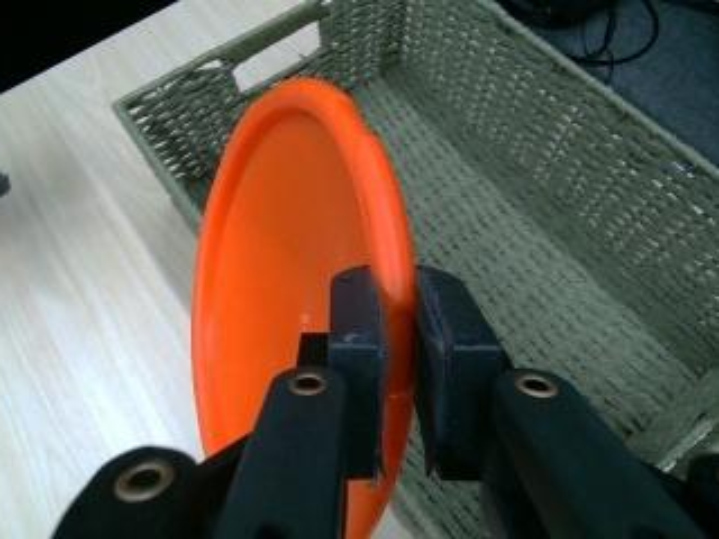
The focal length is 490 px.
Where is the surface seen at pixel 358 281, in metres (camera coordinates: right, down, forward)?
(0.000, 0.002, 0.097)

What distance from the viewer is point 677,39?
1.535 meters

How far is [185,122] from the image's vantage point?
36.8 centimetres

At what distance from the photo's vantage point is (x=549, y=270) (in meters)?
0.390

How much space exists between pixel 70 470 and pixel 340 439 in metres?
0.373

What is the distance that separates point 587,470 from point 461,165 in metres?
0.398

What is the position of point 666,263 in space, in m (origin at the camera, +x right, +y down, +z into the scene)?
(0.220, -0.004, 0.356)

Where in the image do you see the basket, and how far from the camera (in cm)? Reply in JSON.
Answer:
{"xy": [589, 214], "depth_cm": 38.9}

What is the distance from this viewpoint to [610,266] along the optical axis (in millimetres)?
390

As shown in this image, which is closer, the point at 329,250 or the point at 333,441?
the point at 333,441

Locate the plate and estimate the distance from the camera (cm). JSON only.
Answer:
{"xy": [288, 279], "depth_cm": 20.2}

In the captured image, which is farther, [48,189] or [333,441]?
[48,189]

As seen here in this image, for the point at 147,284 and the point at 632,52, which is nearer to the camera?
the point at 147,284

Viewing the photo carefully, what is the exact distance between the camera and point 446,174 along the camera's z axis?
1.405 ft

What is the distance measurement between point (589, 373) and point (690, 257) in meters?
0.104

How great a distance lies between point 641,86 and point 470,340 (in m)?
1.709

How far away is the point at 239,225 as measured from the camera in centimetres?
22.8

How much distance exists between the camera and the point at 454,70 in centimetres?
41.8

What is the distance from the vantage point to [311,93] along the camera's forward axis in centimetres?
14.9
